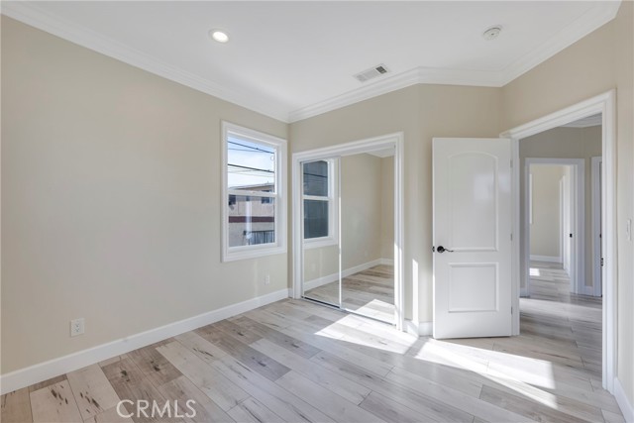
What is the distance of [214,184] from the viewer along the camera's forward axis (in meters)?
3.08

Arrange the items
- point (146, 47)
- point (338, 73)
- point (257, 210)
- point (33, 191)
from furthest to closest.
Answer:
point (257, 210)
point (338, 73)
point (146, 47)
point (33, 191)

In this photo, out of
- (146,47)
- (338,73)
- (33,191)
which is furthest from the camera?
(338,73)

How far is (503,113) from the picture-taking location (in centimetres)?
281

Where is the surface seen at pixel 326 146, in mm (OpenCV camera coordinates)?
(125, -869, 3570)

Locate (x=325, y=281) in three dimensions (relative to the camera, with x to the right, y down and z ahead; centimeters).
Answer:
(14, 116, 443)

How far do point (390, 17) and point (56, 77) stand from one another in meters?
2.59

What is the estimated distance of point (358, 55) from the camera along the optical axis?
98.3 inches

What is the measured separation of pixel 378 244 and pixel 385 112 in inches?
107

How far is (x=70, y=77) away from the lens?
2.13 meters

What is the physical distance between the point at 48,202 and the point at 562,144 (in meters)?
6.20

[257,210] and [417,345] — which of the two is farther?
[257,210]

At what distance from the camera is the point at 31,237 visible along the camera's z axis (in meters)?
1.95

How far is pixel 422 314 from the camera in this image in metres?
2.79

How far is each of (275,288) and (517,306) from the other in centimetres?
282

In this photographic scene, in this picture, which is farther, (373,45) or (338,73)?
(338,73)

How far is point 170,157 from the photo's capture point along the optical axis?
2.71m

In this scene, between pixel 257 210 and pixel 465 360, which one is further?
pixel 257 210

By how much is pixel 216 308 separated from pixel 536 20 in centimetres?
395

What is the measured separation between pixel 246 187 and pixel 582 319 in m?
4.31

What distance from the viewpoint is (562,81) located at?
2207mm

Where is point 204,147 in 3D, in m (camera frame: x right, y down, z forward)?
(-1.25, -0.72, 2.99)

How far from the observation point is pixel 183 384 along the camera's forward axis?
1.99 meters
